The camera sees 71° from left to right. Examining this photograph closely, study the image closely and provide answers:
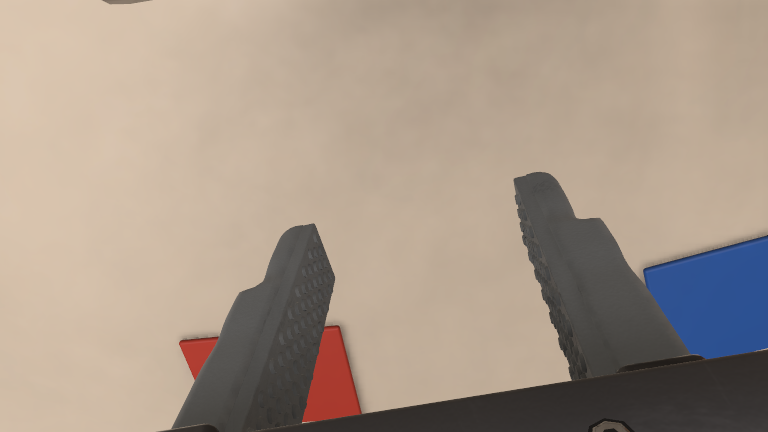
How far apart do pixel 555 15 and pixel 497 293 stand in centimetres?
19.5

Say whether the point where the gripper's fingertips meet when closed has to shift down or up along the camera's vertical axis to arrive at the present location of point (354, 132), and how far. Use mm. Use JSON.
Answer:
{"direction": "up", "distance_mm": 58}

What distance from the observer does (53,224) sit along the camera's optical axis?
0.39 metres

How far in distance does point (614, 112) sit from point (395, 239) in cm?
16.4

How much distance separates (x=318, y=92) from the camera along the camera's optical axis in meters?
0.34

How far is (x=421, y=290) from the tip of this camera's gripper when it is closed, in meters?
0.25

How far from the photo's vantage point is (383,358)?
433 mm

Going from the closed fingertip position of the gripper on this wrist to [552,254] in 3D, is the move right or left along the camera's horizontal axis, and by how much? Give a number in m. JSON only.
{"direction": "right", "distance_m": 0.024}

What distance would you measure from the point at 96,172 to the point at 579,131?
1.064ft

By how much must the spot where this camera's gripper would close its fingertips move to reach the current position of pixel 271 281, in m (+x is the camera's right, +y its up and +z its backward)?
(-0.037, -0.011, 0.025)

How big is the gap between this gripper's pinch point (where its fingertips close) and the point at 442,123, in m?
0.20

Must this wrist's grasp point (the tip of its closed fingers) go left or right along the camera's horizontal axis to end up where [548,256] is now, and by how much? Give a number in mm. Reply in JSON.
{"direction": "right", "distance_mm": 23}

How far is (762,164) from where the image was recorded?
34.1cm

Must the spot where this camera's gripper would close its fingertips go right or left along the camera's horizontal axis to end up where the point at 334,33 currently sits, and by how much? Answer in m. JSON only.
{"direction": "left", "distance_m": 0.039}

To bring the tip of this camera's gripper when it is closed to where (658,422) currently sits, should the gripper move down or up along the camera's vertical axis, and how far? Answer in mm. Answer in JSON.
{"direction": "down", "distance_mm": 17}

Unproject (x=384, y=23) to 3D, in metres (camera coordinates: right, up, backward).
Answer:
(0.000, 0.113, -0.314)

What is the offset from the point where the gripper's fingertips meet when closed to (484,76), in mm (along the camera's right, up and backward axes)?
(51, 89, -173)

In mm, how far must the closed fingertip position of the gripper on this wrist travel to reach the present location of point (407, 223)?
222

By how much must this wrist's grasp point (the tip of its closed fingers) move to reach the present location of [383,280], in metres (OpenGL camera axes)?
(-0.010, -0.044, -0.246)

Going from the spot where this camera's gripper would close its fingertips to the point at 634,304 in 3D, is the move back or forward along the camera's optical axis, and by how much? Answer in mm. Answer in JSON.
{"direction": "back", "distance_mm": 64}
